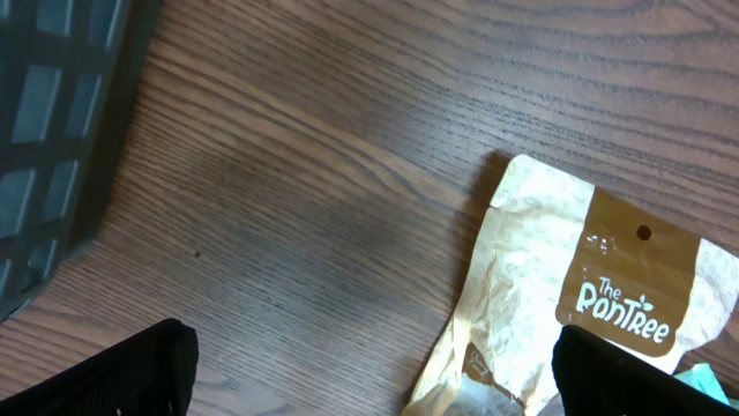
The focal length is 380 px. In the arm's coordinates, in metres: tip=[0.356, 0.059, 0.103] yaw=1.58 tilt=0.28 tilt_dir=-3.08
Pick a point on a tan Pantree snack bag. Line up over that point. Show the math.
Tan Pantree snack bag: at (583, 264)
Going straight down, the gripper lands at: (372, 233)
Gap right in the image ≈ 0.099 m
Gap up in the image ≈ -0.006 m
Image right, in the arm's axes = (cos(yaw), sin(yaw)) = (cos(1.58), sin(1.58)) = (-0.009, 1.000)
Image up, in the arm's axes = (-sin(yaw), cos(yaw)) = (-1.000, -0.009)
Move = gap right × image right + gap up × image up = 0.099 × (-0.009, 1.000) + (-0.006) × (-1.000, -0.009) = (0.005, 0.099) m
New position = tip + move = (0.356, 0.059) + (0.005, 0.099) = (0.361, 0.158) m
Distance to move = √(0.005² + 0.099²) = 0.099 m
Lined up already (within 0.02 m)? 0.099 ≥ 0.02, so no
